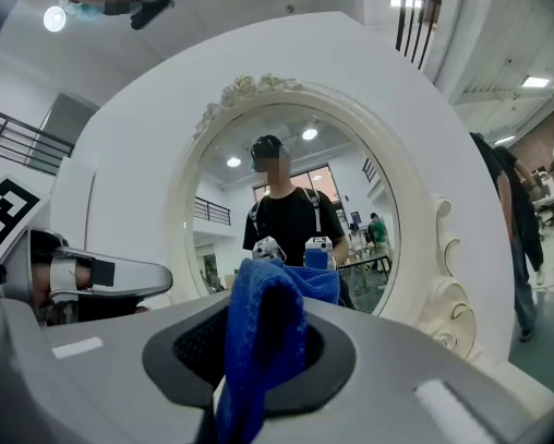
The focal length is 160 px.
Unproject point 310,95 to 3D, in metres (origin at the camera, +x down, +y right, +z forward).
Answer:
(-0.267, 0.079, 0.297)

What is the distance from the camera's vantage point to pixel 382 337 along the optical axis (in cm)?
5.5

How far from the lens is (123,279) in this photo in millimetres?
103

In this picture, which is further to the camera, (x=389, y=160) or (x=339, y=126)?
(x=339, y=126)

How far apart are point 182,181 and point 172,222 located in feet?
0.35

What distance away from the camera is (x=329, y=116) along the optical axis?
1.026ft

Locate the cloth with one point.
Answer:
[259,351]

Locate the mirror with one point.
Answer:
(286,198)

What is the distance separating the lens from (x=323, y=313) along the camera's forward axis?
0.266 feet

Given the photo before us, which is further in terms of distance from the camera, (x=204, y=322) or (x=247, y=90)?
(x=247, y=90)

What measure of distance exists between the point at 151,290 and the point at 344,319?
0.15 m

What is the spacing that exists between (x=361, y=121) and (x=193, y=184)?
0.42 m

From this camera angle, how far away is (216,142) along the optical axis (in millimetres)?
406

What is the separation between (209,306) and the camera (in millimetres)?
82

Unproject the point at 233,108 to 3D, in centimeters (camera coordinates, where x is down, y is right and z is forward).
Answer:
(-28.9, -10.3, 35.4)

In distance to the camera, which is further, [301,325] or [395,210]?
[395,210]

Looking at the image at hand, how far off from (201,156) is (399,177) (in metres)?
0.45

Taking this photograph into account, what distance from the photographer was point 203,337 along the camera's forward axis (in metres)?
0.07

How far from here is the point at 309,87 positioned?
0.969 feet
